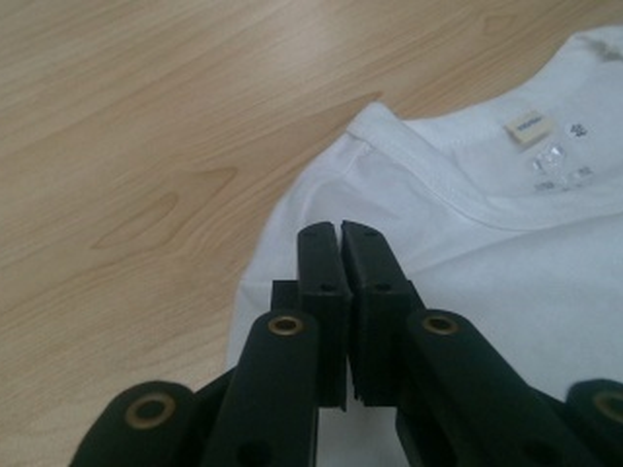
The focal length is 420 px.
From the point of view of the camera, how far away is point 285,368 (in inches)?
2.45

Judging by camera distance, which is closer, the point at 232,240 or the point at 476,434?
the point at 476,434

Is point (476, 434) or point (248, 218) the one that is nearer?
point (476, 434)

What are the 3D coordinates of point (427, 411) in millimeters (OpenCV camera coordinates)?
(18, 29, 68)

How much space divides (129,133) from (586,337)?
7.13 inches

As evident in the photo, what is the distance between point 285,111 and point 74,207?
0.308 ft

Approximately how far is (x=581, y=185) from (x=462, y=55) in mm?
80

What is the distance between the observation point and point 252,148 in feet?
0.563

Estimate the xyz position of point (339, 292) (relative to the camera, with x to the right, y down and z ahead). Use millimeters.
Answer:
(5, 11, 78)

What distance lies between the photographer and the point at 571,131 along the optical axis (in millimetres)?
173

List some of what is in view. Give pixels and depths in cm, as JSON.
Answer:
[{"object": "fabric", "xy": [559, 271], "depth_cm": 13.1}, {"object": "neck label", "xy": [526, 127], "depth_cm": 17.4}]

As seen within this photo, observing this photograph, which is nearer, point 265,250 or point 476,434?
point 476,434

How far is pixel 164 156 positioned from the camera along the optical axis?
0.171m

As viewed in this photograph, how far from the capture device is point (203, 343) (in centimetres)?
13.5

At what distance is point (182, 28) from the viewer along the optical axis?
0.682 ft

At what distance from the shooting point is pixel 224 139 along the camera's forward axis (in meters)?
0.174

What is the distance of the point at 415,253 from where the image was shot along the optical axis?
0.448ft

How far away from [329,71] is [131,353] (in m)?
0.143
